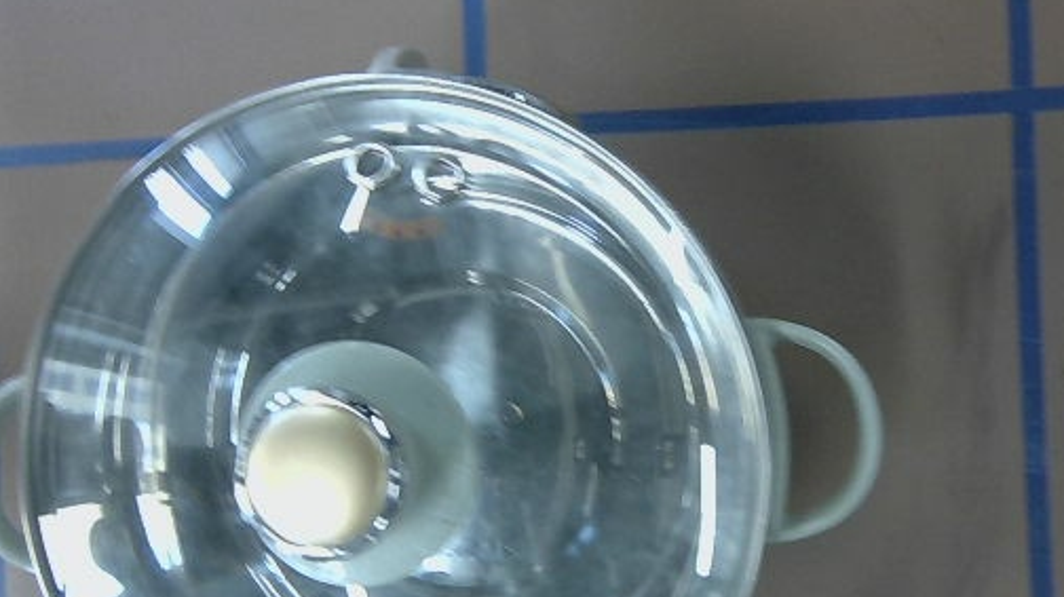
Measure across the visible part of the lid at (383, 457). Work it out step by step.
Physical size ≈ 24.9 cm
Opposite edges: (26, 457), (767, 457)
Apparent size = 767 - 26 = 741 px
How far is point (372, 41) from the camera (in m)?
0.450
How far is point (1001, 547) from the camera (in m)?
0.437
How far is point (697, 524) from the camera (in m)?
0.318
